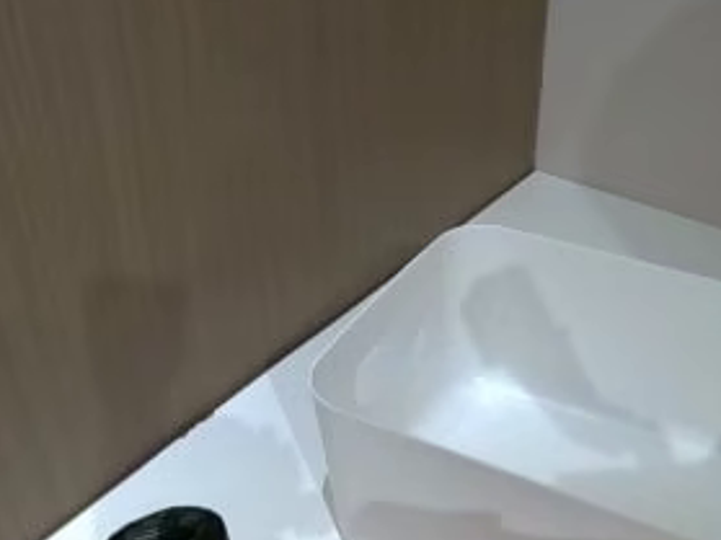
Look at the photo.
Q: How far does point (246,223) lie from the point of view of this shot in inches?
A: 25.1 in
Q: What's the camera depth reading for point (432,461) in inches?
A: 18.5 in
Q: depth from camera for point (288,471)
(in inches)
A: 24.6 in
Q: What distance is there between point (432,461) and point (257,14) in inches?
A: 10.9 in
